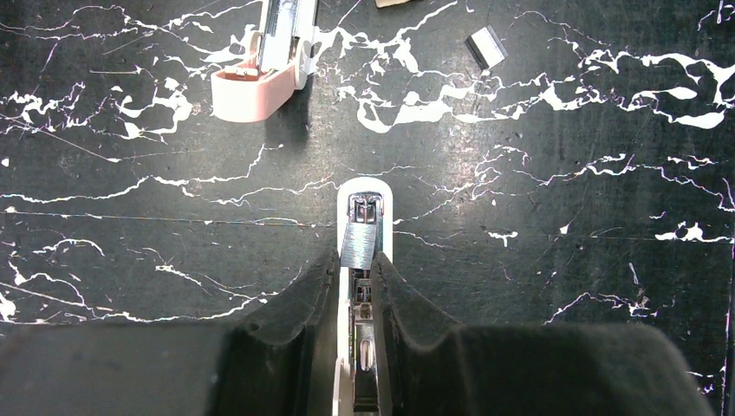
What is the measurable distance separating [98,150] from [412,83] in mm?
179

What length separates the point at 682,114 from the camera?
207mm

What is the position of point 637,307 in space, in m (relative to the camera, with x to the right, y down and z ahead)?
(0.158, 0.055, 0.211)

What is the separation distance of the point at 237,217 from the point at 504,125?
157 millimetres

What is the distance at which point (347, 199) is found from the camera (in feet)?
0.654

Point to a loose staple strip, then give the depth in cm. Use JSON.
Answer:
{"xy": [485, 46], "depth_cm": 20.4}

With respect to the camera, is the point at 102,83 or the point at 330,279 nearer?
the point at 330,279

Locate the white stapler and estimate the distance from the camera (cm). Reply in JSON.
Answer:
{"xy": [365, 194], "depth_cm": 19.8}

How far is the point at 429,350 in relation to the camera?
0.041m

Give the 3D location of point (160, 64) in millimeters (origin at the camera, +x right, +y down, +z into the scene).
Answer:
(-111, -81, 206)

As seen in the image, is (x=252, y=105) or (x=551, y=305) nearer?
(x=252, y=105)

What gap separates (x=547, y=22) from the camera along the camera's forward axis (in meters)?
0.205

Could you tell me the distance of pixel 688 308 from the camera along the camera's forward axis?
21.1 centimetres

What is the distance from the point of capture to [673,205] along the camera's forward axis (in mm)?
209

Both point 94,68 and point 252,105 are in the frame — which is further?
point 94,68

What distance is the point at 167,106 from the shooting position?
0.678ft

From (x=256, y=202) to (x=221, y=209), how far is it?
20 mm

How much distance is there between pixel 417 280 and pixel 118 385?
190 millimetres

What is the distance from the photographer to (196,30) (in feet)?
0.672
